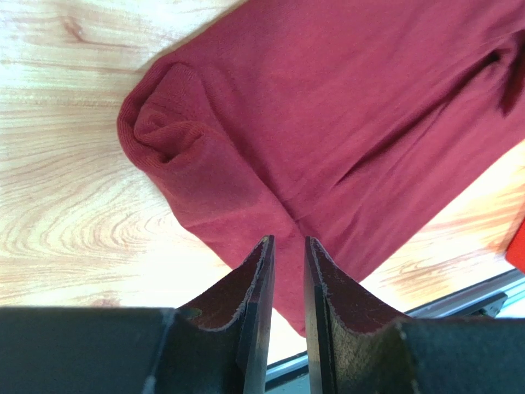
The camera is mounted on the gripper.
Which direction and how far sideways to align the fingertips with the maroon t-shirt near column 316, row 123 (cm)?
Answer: right 1.5 cm
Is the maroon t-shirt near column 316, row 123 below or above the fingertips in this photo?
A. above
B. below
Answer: A
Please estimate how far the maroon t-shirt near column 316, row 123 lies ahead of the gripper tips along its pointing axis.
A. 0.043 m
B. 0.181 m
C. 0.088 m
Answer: C
